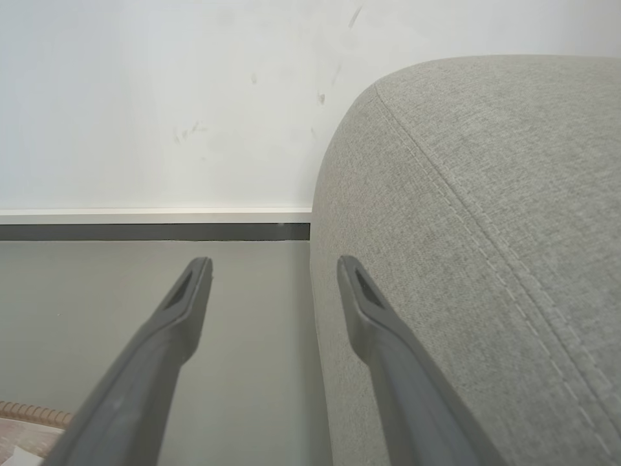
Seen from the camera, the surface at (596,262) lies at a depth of 0.100 m.
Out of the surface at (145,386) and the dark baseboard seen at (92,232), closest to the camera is the surface at (145,386).
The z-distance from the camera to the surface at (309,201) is 0.520 m.
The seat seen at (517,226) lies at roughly 0.120 m from the camera.
